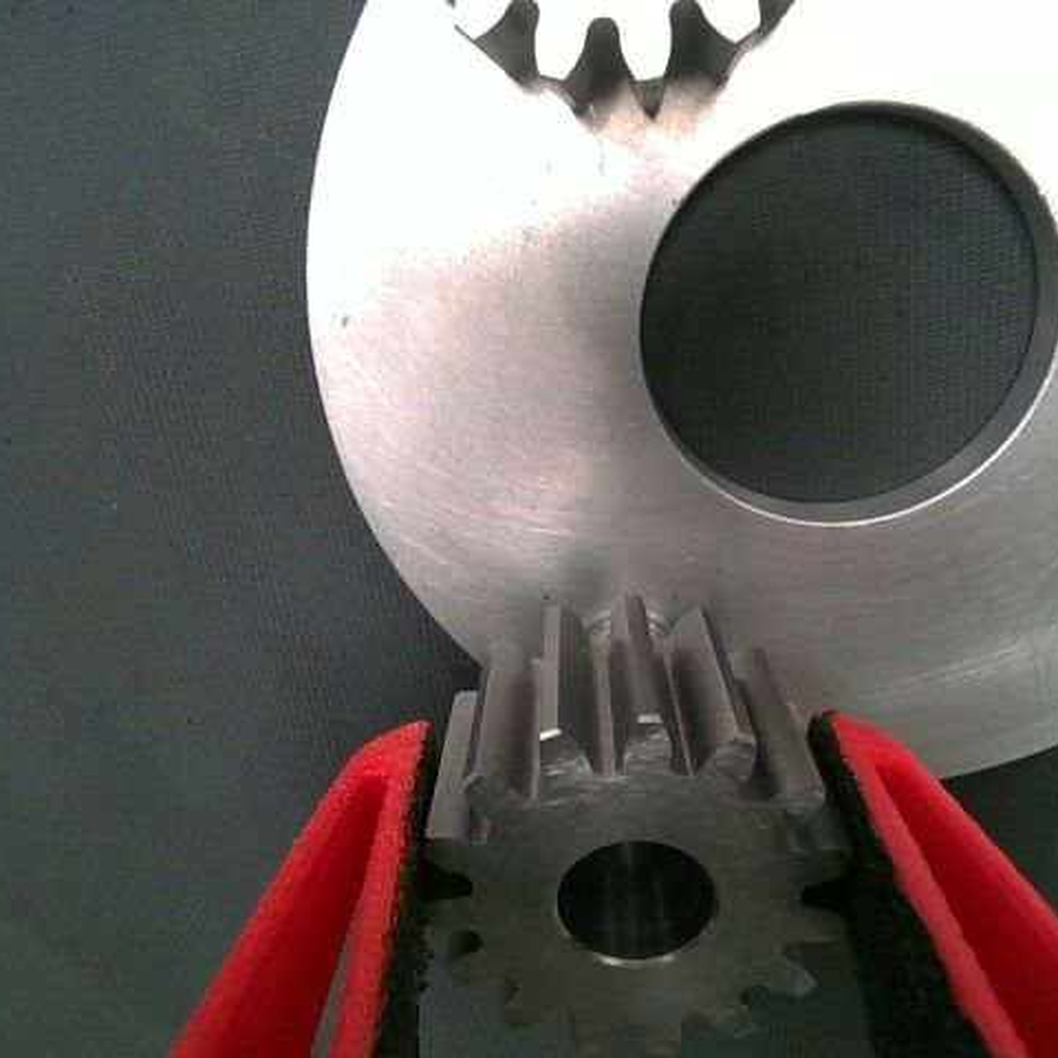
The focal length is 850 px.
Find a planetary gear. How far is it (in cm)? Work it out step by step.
Position in the image: (635, 827)
Edges: (428, 824), (840, 824)
Size in pixels = 840 - 428 = 412 px
Real size: about 3.9 cm
Distance = focal length * real size / size in pixels = 850 * 3.9 / 412 = 8.0 cm
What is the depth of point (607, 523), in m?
0.117
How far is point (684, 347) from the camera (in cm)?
11.1
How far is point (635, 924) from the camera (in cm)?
8.7
